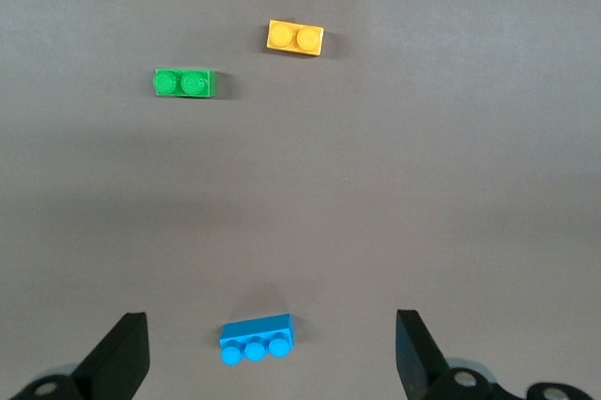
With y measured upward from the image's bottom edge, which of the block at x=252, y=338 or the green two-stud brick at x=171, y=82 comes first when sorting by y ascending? the block
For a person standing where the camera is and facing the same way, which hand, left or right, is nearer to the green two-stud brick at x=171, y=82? left
